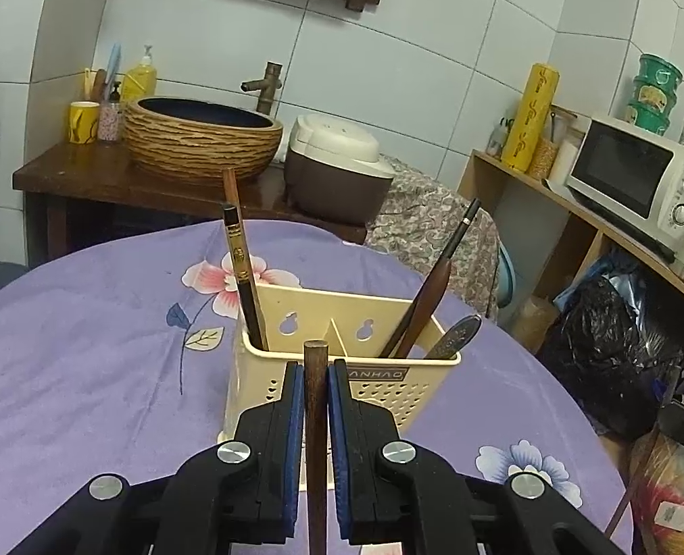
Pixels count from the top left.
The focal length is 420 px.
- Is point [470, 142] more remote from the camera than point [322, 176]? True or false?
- true
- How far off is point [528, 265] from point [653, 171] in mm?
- about 583 millimeters
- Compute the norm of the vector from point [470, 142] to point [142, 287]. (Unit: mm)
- about 1237 millimeters
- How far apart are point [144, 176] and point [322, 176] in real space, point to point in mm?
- about 386 millimeters
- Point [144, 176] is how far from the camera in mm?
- about 808 millimeters
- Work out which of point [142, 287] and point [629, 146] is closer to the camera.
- point [142, 287]
